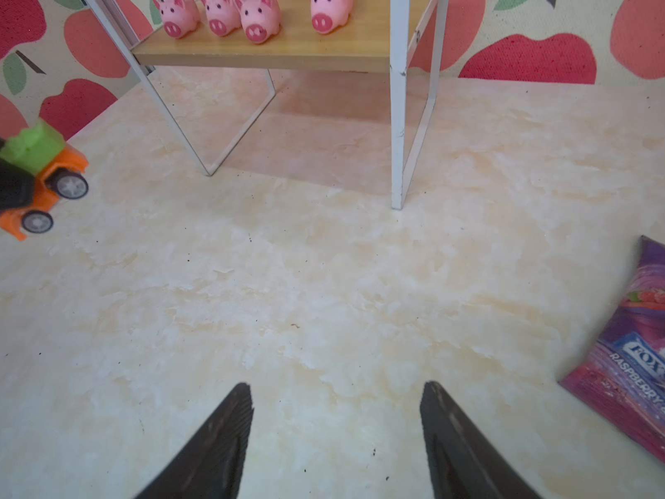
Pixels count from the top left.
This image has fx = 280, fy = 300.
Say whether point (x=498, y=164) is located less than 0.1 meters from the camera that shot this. Nope.
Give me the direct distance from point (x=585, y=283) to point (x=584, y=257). 0.027 meters.
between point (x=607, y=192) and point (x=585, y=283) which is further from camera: Point (x=607, y=192).
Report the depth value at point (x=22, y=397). 0.289 meters.
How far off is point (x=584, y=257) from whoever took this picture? 0.257 meters.
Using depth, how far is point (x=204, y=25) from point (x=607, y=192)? 0.452 meters.
